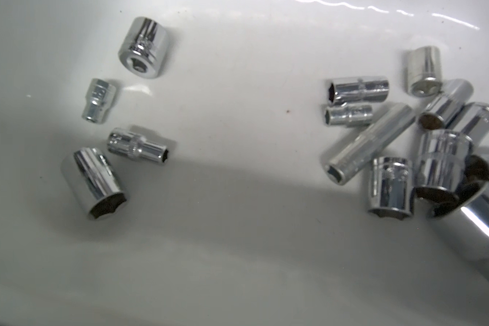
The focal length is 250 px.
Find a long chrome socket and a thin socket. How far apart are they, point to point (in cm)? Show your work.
Long chrome socket: at (345, 164), depth ≈ 10.4 cm
Thin socket: at (352, 114), depth ≈ 11.0 cm
Offset in the image plane ≈ 2.2 cm
Depth offset = 11.0 − 10.4 = 0.6 cm
Total distance = √(offset in the image plane² + depth offset²) = √(2.2² + 0.6²) = 2.3 cm
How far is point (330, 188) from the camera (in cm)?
10.6
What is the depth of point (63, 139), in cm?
11.6
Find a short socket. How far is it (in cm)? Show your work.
Position in the image: (147, 41)
Edges: (134, 73), (156, 22)
Span in pixels = √((156 − 134)² + (73 − 22)²) = 56 px
Real span ≈ 2.7 cm
Distance = focal length × real span ÷ span in pixels = 250 × 2.7 ÷ 56 = 12.1 cm
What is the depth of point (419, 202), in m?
0.102
